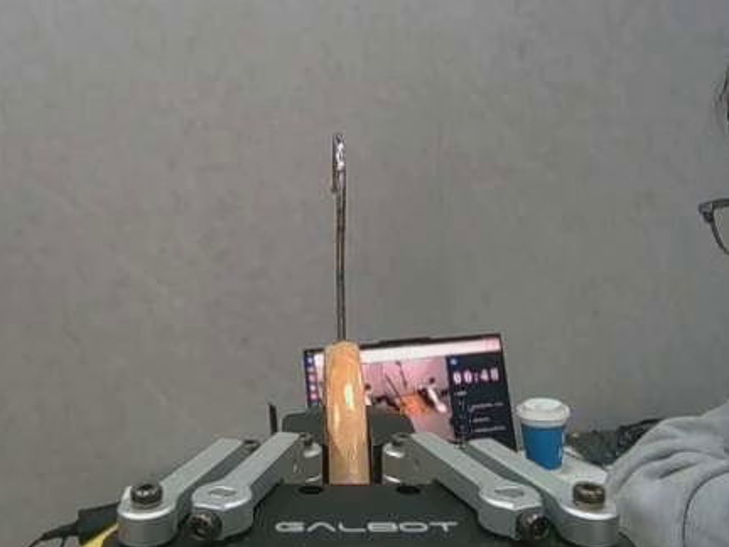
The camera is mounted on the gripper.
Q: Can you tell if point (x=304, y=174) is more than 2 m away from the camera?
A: no
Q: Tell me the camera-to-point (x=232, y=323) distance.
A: ~1.24 m
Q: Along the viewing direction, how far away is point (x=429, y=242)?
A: ~1.30 m
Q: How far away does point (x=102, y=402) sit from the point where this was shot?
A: ~1.20 m
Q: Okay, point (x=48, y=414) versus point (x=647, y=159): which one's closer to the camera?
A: point (x=48, y=414)
